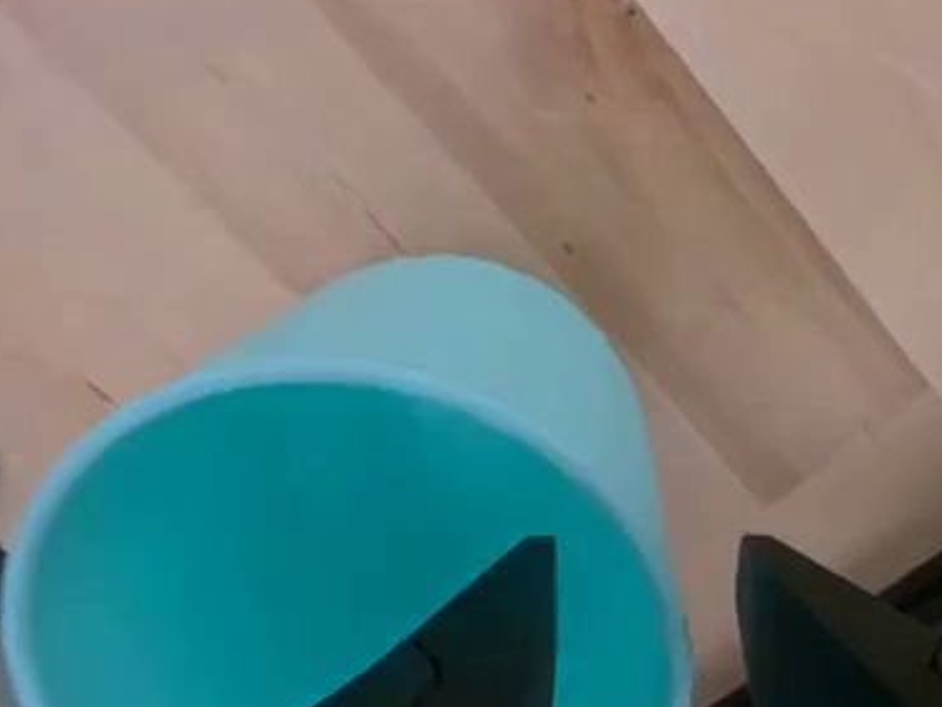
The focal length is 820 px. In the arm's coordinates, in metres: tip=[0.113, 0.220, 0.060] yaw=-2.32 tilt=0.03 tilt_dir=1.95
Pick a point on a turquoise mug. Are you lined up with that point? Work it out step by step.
Turquoise mug: at (405, 493)
Going straight down, the gripper lands at: (648, 414)
Offset right in the picture ≈ -0.049 m
Offset up in the picture ≈ -0.017 m
Picture right, in the arm's axes = (cos(yaw), sin(yaw)) = (cos(-2.32), sin(-2.32)) = (-0.681, -0.732)
Picture up, in the arm's axes = (-sin(yaw), cos(yaw)) = (0.732, -0.681)
Move = offset right × picture right + offset up × picture up = -0.049 × (-0.681, -0.732) + (-0.017) × (0.732, -0.681) = (0.021, 0.047) m
Target = tip + move = (0.113, 0.220) + (0.021, 0.047) = (0.134, 0.267) m
Length of the move = √(0.021² + 0.047²) = 0.051 m
Lined up (within 0.02 m)? 0.051 ≥ 0.02, so no
